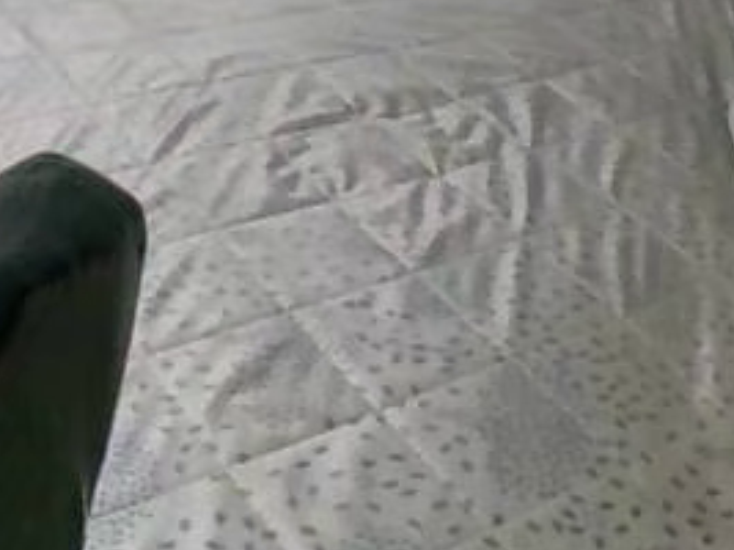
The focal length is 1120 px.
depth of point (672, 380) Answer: about 70.3 centimeters
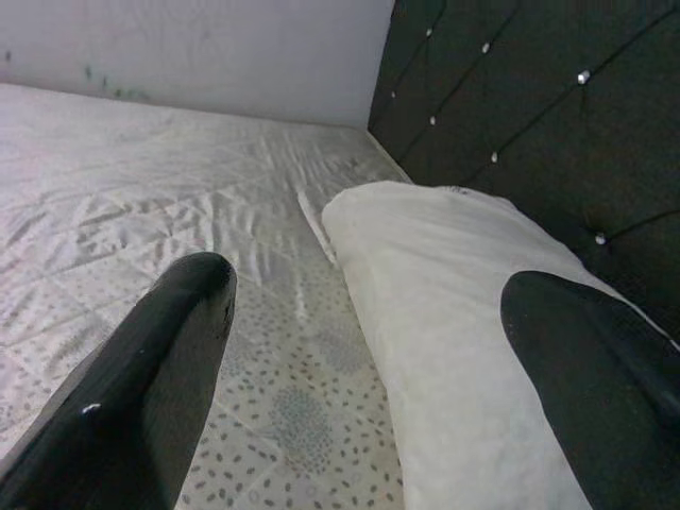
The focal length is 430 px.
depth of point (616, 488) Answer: about 6.7 centimeters
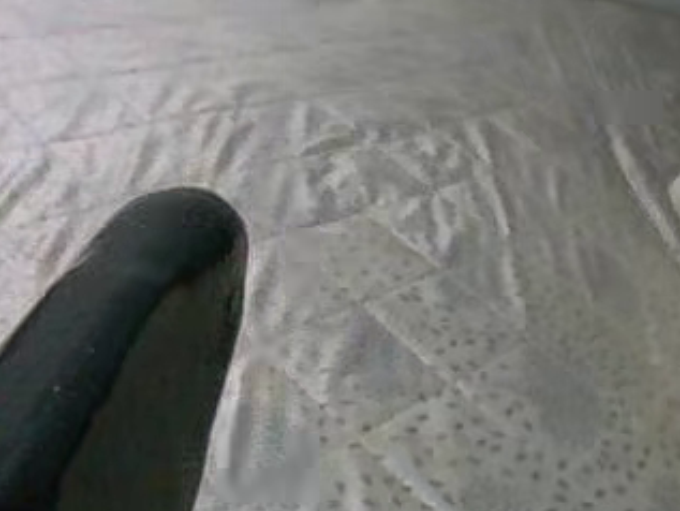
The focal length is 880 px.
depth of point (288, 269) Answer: about 71.4 centimeters
